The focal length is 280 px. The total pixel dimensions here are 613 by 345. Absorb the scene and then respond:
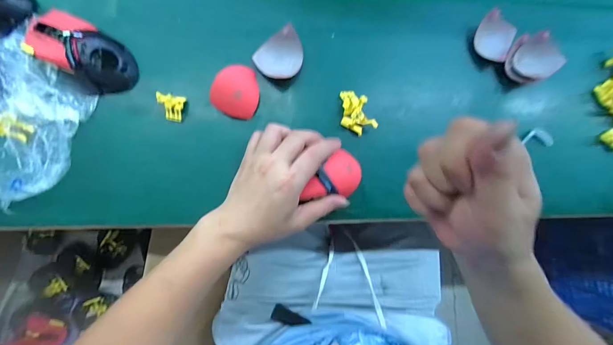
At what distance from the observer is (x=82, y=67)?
0.304m

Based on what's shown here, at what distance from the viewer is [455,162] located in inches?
6.60

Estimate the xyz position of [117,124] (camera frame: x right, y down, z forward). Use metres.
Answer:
(-0.230, -0.059, 0.336)

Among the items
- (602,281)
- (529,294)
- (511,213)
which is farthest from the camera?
(602,281)

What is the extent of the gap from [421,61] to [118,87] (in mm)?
400

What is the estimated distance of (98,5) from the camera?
0.344m

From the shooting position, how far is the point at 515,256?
0.203 metres

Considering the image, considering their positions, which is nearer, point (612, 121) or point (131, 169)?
point (131, 169)

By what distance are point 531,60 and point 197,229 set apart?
0.479 m

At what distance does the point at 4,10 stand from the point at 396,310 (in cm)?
65.6

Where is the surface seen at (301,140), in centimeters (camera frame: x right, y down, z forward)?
(-0.5, -3.6, 30.6)

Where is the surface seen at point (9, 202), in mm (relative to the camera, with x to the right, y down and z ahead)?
(-319, 32, 297)

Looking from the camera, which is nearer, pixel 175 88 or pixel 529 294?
pixel 529 294

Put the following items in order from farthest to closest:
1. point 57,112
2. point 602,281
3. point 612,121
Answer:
point 602,281
point 612,121
point 57,112

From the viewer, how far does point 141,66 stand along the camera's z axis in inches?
13.45

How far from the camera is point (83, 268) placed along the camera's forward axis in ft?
1.923

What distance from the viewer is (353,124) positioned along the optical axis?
1.145 feet

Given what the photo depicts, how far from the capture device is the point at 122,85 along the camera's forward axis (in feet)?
1.094

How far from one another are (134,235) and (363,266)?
49.2 centimetres

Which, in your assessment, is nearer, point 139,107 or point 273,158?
point 273,158

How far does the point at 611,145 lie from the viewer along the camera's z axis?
1.338 ft

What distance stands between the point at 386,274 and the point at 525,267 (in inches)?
11.41

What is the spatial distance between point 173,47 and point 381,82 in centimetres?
27.7
